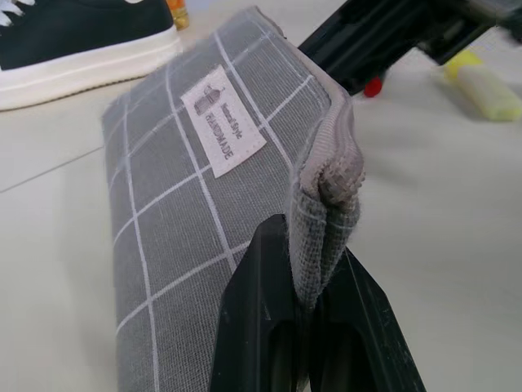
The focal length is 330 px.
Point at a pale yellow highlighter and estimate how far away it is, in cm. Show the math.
Location: (483, 79)
Endpoints: (473, 101), (497, 77)
Apparent span = sqrt((497 - 473)**2 + (101 - 77)**2) = 34 px
Real span ~ 2.8 cm
Depth = focal length * real span / apparent span = 330 * 2.8 / 34 = 27.2 cm
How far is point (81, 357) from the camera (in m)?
0.12
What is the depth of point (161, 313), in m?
0.11
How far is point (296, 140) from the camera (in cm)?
11.4
